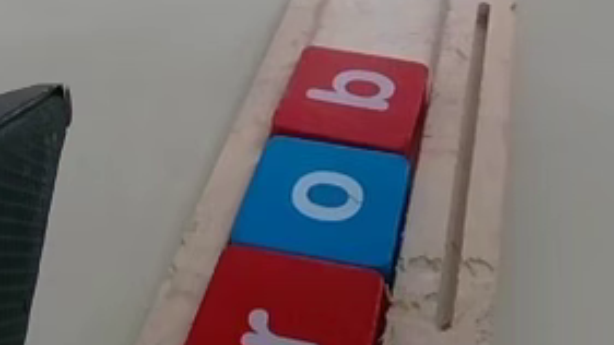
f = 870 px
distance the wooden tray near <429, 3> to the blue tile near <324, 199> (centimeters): 9
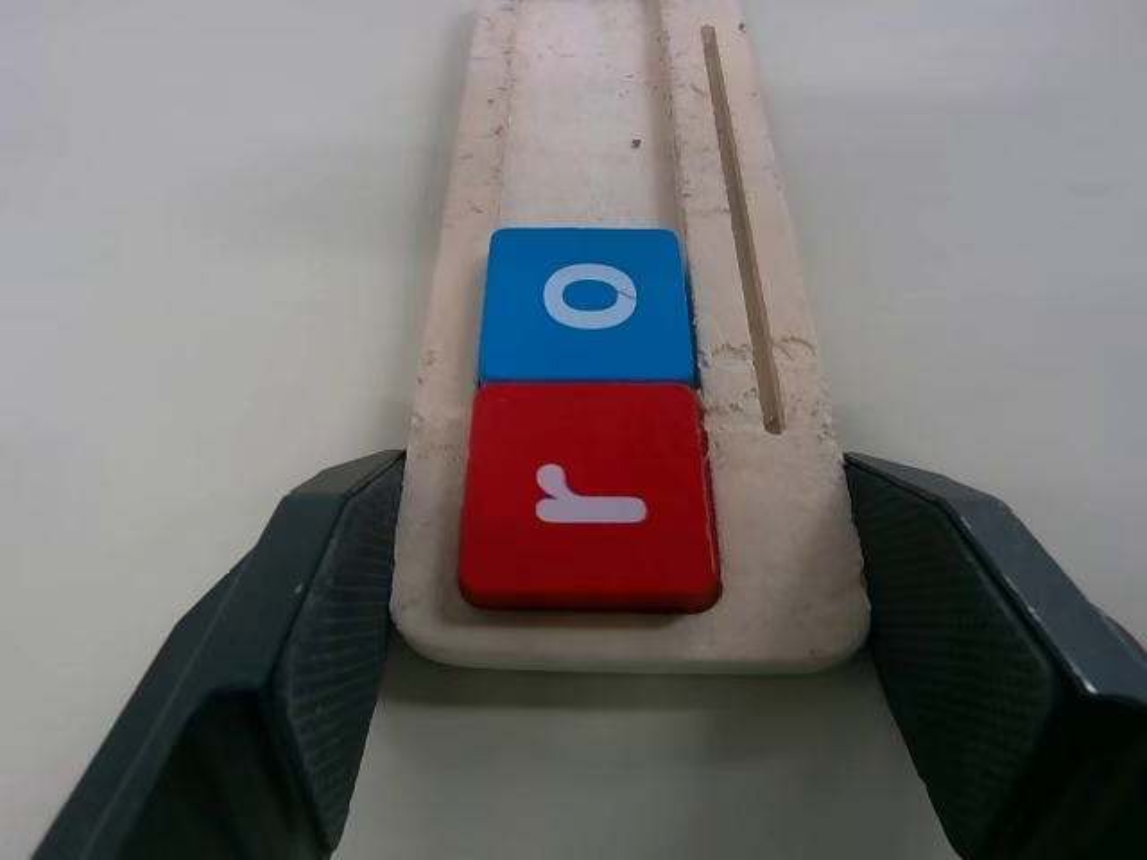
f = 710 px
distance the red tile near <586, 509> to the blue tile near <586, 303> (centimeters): 3
